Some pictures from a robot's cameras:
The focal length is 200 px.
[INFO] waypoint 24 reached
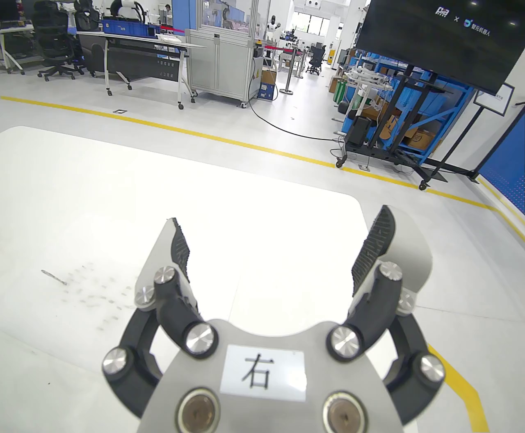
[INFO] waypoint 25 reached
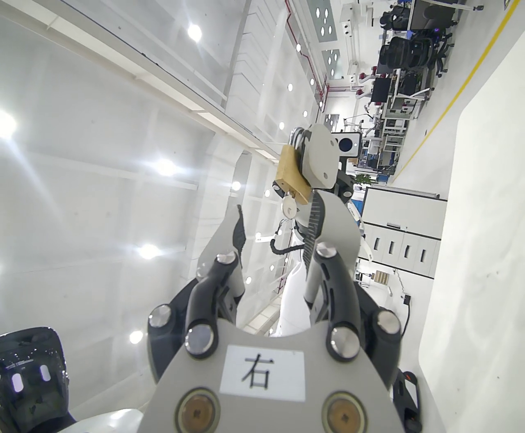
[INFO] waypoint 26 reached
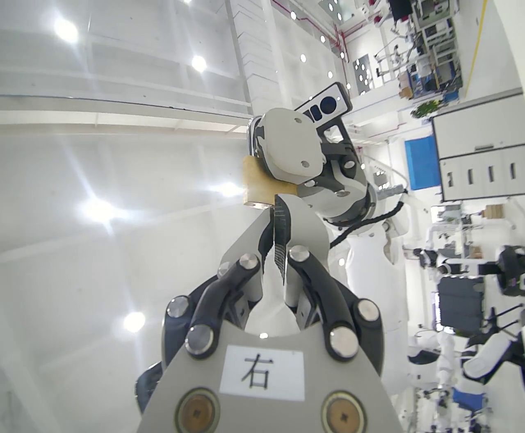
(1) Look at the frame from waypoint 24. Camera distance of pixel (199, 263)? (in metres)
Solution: 0.31 metres
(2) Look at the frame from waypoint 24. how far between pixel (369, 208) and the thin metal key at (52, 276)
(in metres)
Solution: 1.89 metres
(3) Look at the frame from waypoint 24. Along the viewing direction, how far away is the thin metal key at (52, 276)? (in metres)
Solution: 0.25 metres
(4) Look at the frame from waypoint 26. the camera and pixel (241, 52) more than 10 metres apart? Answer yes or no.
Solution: no
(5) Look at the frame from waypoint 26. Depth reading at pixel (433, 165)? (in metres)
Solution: 1.80 metres
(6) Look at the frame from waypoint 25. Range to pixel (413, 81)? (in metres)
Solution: 3.84 metres
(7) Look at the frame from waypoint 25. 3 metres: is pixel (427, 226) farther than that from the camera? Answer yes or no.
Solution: no
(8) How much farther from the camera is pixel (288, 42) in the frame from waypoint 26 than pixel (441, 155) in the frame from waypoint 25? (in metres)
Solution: 3.47 metres
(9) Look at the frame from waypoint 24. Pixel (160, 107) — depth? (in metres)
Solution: 2.56 metres
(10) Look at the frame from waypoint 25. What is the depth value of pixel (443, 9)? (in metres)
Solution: 2.33 metres
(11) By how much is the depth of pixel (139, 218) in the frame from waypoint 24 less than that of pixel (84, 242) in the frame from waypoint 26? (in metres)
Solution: 2.64 metres
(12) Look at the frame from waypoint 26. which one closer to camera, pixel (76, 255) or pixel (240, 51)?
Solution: pixel (76, 255)
